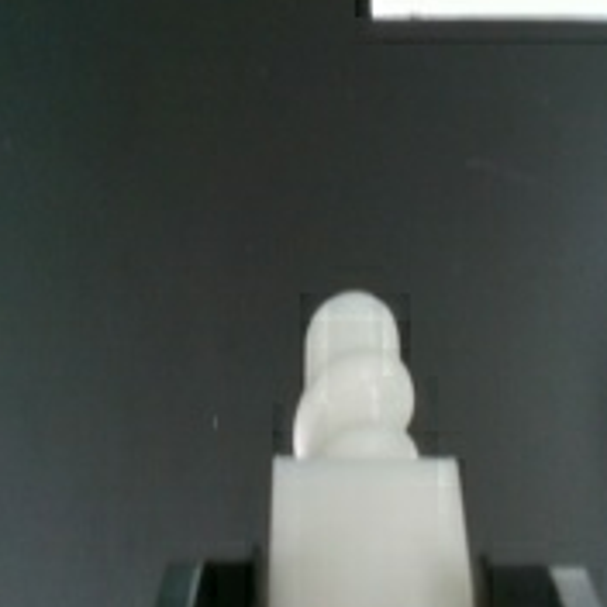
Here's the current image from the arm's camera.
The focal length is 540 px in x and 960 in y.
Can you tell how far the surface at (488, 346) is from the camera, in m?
0.196 metres
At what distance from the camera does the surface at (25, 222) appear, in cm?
20.5 centimetres
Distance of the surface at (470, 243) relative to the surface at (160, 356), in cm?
11.6 centimetres
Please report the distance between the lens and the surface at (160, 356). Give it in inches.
7.8 inches
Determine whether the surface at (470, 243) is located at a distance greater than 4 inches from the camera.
Yes
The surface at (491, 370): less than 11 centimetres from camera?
No
